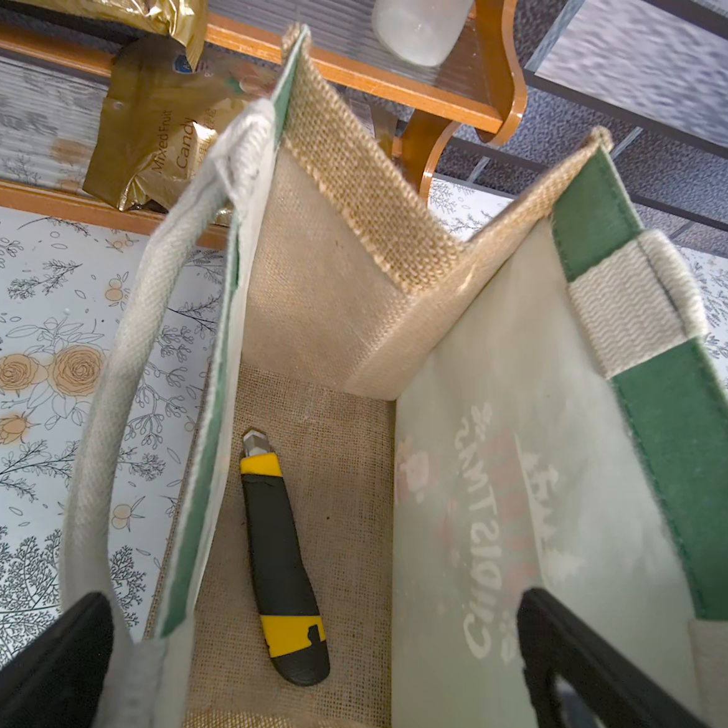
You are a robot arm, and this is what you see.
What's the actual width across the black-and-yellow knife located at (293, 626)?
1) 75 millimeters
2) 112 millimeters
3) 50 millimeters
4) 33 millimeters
4) 33 millimeters
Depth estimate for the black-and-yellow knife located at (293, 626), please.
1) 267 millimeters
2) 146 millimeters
1) 267 millimeters
